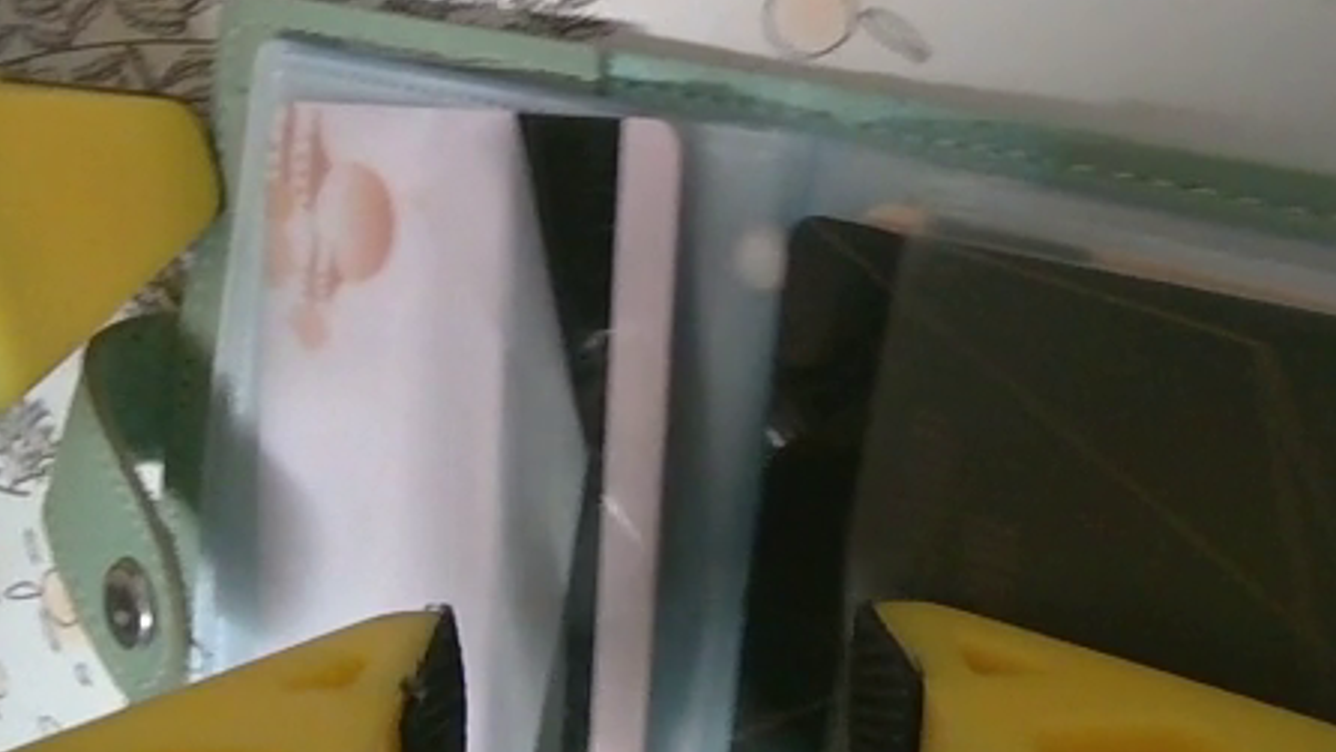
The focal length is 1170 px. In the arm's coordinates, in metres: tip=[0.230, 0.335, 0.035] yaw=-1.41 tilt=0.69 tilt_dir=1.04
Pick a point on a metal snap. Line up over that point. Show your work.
Metal snap: pixel (124, 588)
Spot straight below the gripper: (734, 614)
Error right in the image ≈ -0.075 m
Error up in the image ≈ -0.007 m (as if seen from straight overhead; perspective puts the point's pixel above the landing spot)
Image right, in the arm's axes = (cos(yaw), sin(yaw)) = (cos(-1.41), sin(-1.41)) = (0.160, -0.987)
Image up, in the arm's axes = (-sin(yaw), cos(yaw)) = (0.987, 0.160)
Move = error right × image right + error up × image up = -0.075 × (0.160, -0.987) + (-0.007) × (0.987, 0.160) = (-0.019, 0.073) m
Target = tip + move = (0.230, 0.335) + (-0.019, 0.073) = (0.211, 0.408) m
Distance to move = √((-0.019)² + 0.073²) = 0.075 m
Lined up already (within 0.02 m)? 0.075 ≥ 0.02, so no
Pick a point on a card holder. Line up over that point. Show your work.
Card holder: pixel (783, 148)
Spot straight below the gripper: (734, 614)
Error right in the image ≈ 0.005 m
Error up in the image ≈ 0.041 m
Image right, in the arm's axes = (cos(yaw), sin(yaw)) = (cos(-1.41), sin(-1.41)) = (0.160, -0.987)
Image up, in the arm's axes = (-sin(yaw), cos(yaw)) = (0.987, 0.160)
Move = error right × image right + error up × image up = 0.005 × (0.160, -0.987) + 0.041 × (0.987, 0.160) = (0.041, 0.002) m
Target = tip + move = (0.230, 0.335) + (0.041, 0.002) = (0.271, 0.337) m
Distance to move = √(0.041² + 0.002²) = 0.041 m
Lined up already (within 0.02 m)? 0.041 ≥ 0.02, so no
